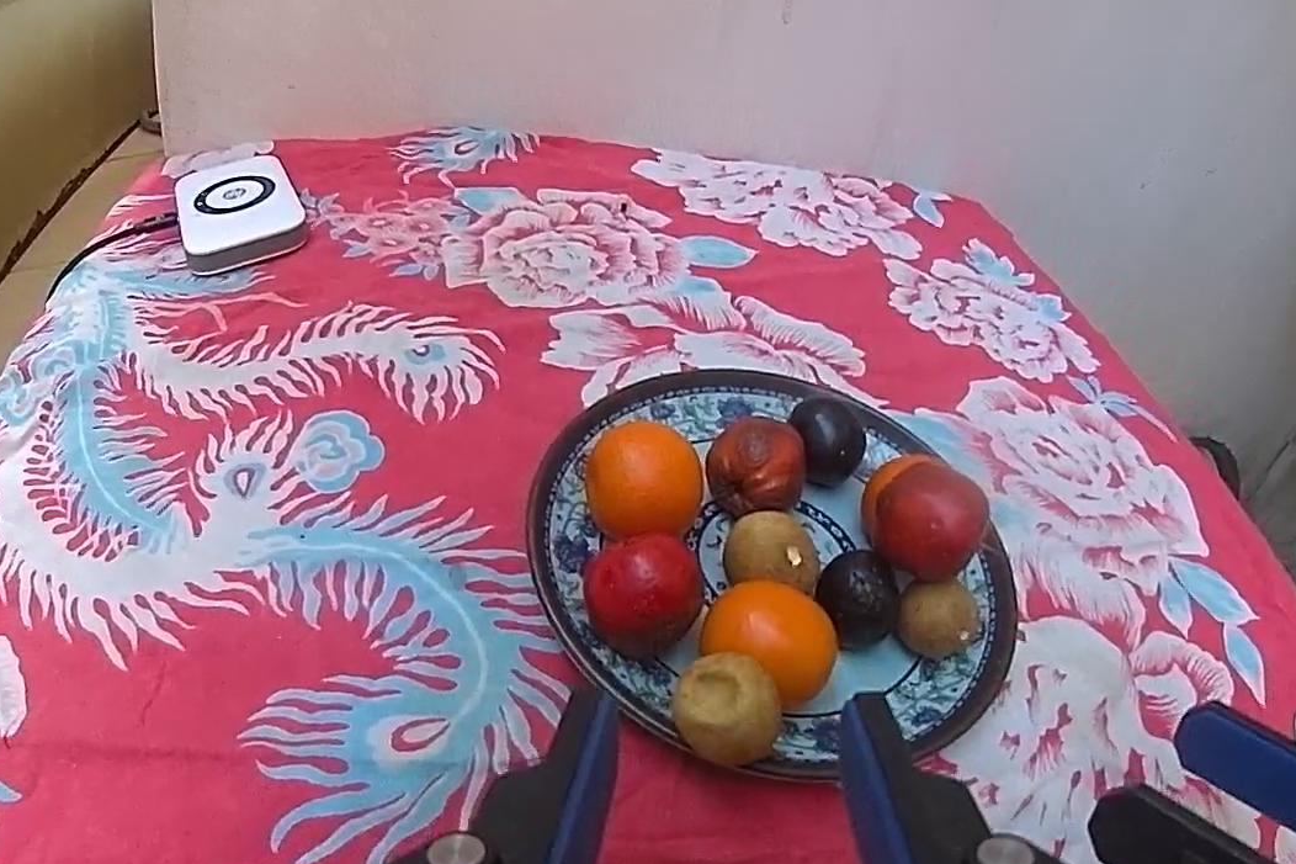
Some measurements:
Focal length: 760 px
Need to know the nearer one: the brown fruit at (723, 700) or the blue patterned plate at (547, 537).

brown fruit

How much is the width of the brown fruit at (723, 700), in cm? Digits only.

2.3

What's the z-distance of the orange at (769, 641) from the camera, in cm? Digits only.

17.7

